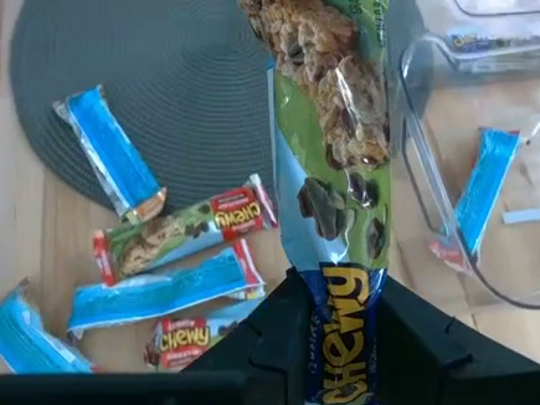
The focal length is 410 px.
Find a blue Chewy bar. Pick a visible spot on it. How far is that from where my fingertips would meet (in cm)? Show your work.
Where the fingertips would meet: pixel (345, 289), depth ~ 10.9 cm
Blue Chewy bar: pixel (499, 144), depth ~ 31.1 cm
Ahead = object depth - fingertip depth = 31.1 - 10.9 = 20.2 cm
Right of the fingertips ~ 14.0 cm
Down from the fingertips ~ -7.7 cm
Straight-line distance = sqrt(ahead**2 + right**2 + down**2) = sqrt(20.2**2 + 14.0**2 + (-7.7)**2) = 25.8 cm
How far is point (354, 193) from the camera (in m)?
0.09
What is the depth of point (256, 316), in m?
0.08
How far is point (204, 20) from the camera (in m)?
0.37
